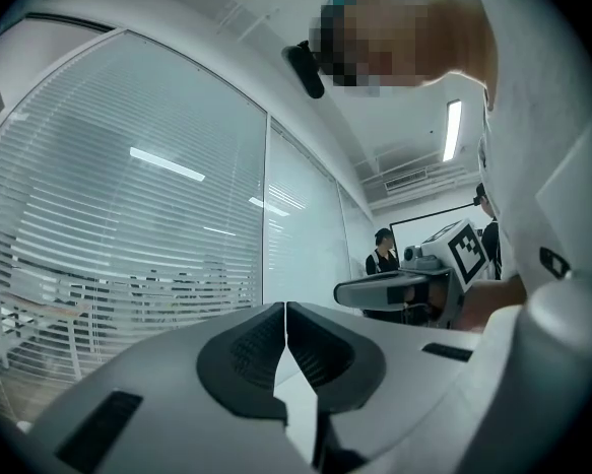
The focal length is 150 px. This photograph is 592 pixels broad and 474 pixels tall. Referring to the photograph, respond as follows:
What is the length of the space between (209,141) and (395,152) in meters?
3.141

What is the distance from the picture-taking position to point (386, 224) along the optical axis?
3.222 m

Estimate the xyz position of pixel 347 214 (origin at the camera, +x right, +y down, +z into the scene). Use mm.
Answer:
(602, -257, 1728)

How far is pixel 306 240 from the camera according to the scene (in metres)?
0.907

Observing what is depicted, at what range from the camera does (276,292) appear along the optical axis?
0.637m

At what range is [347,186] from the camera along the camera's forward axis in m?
2.016

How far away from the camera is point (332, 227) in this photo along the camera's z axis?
1269mm

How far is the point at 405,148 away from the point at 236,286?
11.028 ft

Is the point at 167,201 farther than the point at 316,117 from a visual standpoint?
No

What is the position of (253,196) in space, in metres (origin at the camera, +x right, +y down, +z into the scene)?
(-0.187, -0.179, 0.642)

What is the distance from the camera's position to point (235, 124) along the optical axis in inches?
24.29

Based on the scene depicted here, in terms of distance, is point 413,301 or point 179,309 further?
point 179,309

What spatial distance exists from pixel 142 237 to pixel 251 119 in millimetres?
812

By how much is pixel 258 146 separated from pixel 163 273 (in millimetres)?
727

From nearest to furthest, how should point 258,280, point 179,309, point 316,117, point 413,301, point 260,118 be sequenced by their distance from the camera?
point 413,301
point 179,309
point 258,280
point 260,118
point 316,117

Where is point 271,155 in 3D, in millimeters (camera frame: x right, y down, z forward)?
(-136, -466, 803)

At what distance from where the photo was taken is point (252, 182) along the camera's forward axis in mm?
652

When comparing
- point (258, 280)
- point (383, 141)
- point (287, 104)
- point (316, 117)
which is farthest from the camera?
point (383, 141)

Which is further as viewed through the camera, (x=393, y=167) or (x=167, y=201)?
(x=393, y=167)

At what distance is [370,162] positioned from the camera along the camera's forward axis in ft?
8.657

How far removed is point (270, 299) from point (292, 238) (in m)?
0.340

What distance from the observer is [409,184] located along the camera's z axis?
2680 mm

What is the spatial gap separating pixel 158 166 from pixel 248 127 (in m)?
0.538
